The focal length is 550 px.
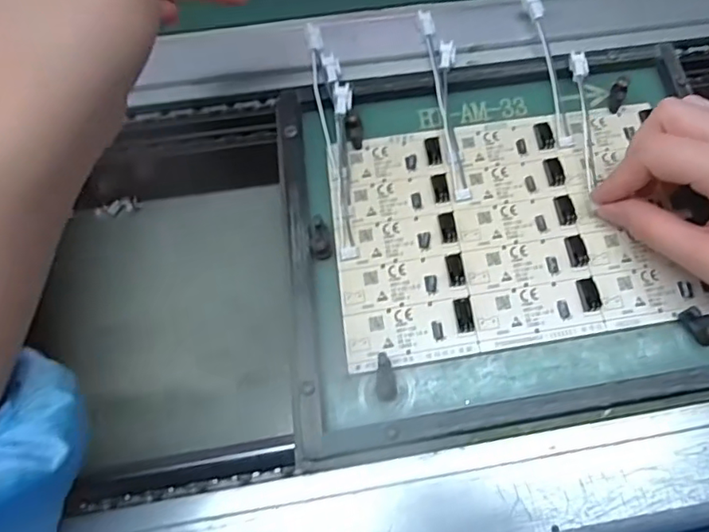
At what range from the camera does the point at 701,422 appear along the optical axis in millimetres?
236

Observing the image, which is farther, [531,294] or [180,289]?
[180,289]

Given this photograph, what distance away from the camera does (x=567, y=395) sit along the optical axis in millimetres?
250

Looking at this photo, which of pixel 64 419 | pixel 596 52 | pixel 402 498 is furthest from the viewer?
pixel 596 52

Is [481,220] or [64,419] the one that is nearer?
[64,419]

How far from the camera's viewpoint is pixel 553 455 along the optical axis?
245 millimetres

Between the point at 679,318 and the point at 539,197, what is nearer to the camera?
the point at 679,318

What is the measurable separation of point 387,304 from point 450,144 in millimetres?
98

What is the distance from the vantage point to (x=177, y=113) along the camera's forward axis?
13.53 inches

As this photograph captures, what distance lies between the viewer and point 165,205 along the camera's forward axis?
444 mm

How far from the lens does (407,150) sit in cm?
31.2

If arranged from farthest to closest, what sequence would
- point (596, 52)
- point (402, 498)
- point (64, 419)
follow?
point (596, 52)
point (402, 498)
point (64, 419)

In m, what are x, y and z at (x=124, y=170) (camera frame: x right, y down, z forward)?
(-0.169, -0.074, 0.448)

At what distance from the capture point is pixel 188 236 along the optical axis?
0.436 m

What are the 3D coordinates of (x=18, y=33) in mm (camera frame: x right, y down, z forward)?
(-104, -75, 189)

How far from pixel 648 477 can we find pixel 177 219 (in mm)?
357

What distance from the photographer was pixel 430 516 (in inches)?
9.54

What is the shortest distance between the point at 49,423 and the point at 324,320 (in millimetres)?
117

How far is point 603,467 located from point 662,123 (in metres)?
0.163

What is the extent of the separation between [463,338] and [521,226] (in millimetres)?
69

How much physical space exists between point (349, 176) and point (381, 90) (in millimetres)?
54

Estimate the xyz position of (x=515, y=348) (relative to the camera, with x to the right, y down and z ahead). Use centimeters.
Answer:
(8.2, 4.1, 26.9)

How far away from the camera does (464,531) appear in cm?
23.8
